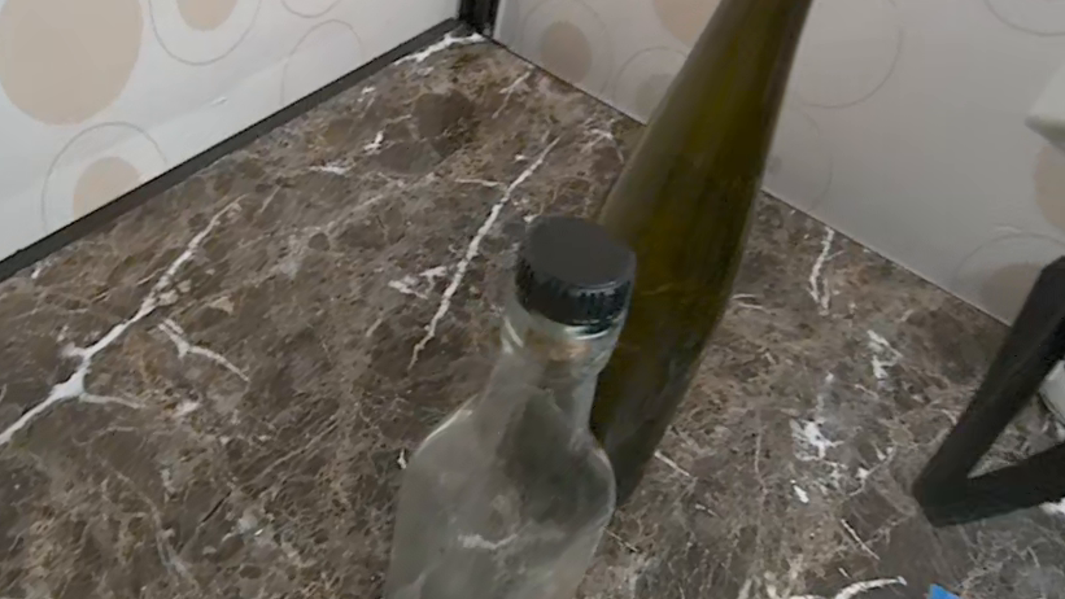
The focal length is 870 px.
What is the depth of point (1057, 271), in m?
0.254
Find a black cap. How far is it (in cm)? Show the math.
Location: (572, 261)
Edges: (519, 258), (631, 286)
Span in the image = √((631 − 519)² + (286 − 258)²) = 115 px
Actual span ≈ 2.7 cm
Depth = focal length × actual span / span in the image = 870 × 2.7 / 115 = 20.4 cm
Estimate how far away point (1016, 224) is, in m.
0.679
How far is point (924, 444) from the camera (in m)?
0.558
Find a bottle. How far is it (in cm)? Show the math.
Location: (503, 503)
Edges: (408, 462), (597, 544)
Span in the image = √((597 − 408)² + (544 − 462)²) = 206 px
Actual span ≈ 6.3 cm
Depth = focal length × actual span / span in the image = 870 × 6.3 / 206 = 26.6 cm
